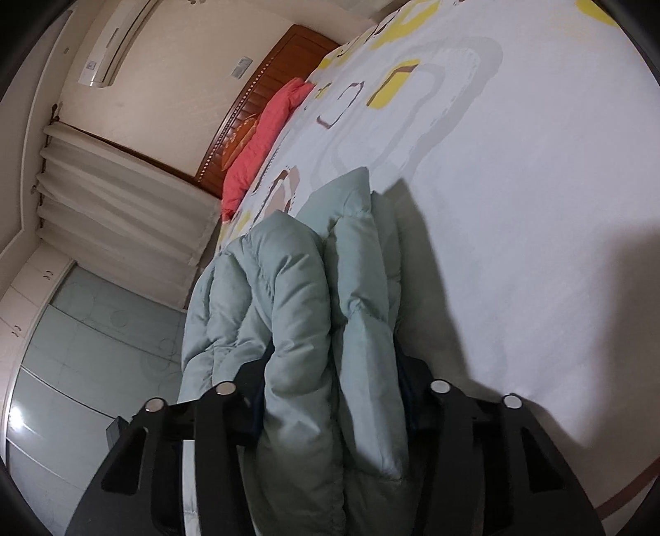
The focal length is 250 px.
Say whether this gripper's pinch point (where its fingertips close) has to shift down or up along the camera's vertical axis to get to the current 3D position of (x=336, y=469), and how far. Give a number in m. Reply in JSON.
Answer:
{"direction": "down", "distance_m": 0.027}

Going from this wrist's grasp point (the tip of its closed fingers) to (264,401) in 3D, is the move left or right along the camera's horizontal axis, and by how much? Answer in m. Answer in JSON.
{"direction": "left", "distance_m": 0.024}

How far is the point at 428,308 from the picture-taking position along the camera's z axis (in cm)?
11.2

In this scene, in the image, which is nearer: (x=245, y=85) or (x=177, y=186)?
(x=245, y=85)

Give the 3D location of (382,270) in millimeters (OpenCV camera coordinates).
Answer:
(20, -3, 105)

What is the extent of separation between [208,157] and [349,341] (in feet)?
6.290

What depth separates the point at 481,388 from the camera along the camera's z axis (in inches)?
3.04

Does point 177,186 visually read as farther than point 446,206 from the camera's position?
Yes

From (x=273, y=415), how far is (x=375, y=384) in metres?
0.034

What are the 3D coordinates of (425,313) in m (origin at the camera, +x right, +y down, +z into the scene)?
(0.043, 0.017, 0.112)

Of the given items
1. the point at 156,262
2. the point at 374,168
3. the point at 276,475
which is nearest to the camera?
the point at 276,475

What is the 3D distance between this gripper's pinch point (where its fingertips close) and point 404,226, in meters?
0.078

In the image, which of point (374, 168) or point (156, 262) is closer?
point (374, 168)

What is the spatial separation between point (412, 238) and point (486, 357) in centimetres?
7.6

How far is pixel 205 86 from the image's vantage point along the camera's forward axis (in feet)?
3.946

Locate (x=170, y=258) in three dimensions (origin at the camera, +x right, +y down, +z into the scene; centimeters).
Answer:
(-145.0, -17.2, 191.8)

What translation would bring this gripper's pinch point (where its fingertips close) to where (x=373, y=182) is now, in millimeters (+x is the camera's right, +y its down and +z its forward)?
(30, -110, 55)

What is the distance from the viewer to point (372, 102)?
9.82 inches

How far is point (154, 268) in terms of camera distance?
1936 millimetres

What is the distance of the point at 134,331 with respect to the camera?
1832 mm

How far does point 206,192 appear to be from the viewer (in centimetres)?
161.8

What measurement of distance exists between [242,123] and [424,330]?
1.505 metres

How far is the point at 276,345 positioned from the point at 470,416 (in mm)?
70

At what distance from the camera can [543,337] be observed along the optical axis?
0.062m

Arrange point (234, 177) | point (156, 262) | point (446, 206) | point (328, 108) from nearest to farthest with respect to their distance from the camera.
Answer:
point (446, 206)
point (328, 108)
point (234, 177)
point (156, 262)

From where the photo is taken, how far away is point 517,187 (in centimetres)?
8.3

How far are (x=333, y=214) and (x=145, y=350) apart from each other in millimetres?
2528
